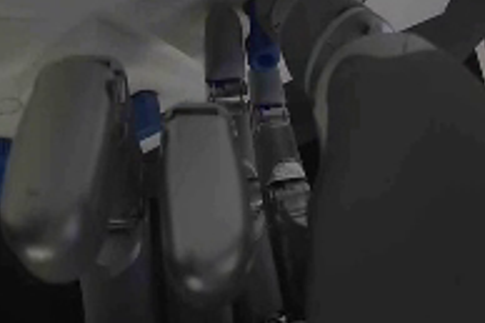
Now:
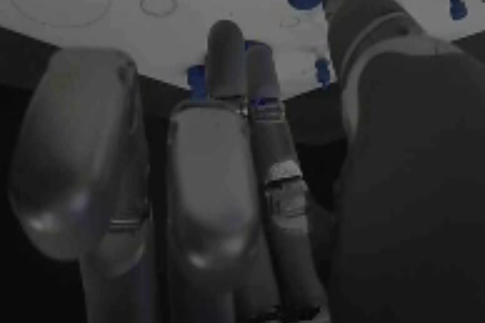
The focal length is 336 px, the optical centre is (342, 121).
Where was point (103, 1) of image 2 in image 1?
out of view
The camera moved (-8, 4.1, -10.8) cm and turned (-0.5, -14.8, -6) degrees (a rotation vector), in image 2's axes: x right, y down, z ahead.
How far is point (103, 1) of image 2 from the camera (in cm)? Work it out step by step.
In image 1: out of view, so can't triangulate
Depth ≈ 16.5 cm
